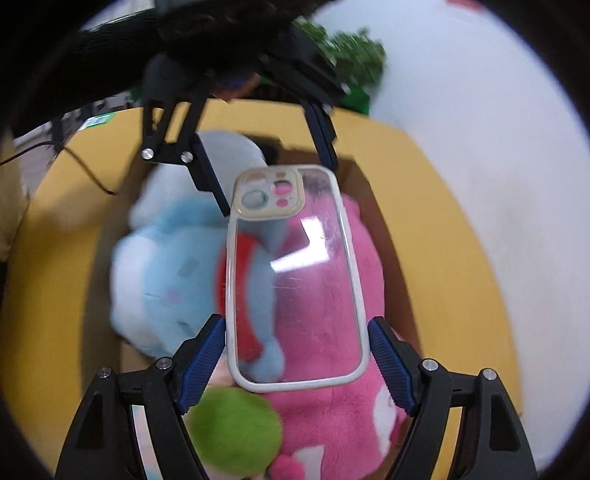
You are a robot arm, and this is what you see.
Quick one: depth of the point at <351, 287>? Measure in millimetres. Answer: 126 millimetres
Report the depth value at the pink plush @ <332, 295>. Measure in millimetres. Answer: 127 millimetres
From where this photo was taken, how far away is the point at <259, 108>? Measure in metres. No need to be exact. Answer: 0.56 metres
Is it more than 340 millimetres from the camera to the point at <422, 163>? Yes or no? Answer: yes
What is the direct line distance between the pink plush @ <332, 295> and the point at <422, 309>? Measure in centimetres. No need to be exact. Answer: 31 centimetres
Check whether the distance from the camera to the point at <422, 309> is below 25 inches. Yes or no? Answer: yes
